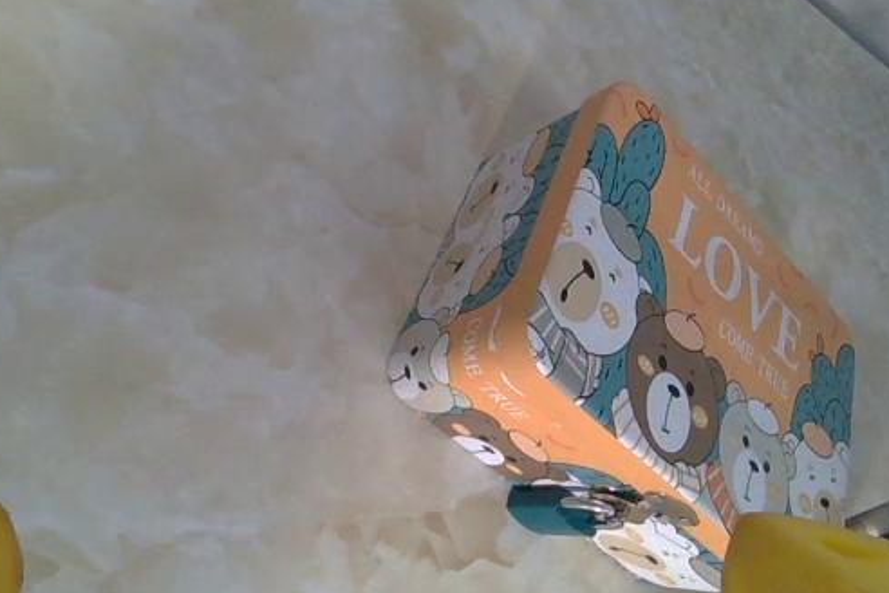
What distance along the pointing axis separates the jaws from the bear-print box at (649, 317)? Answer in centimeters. about 13.6cm
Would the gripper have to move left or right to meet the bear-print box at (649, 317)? right
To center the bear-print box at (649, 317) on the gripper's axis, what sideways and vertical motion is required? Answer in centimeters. 9.1cm to the right and 3.9cm down
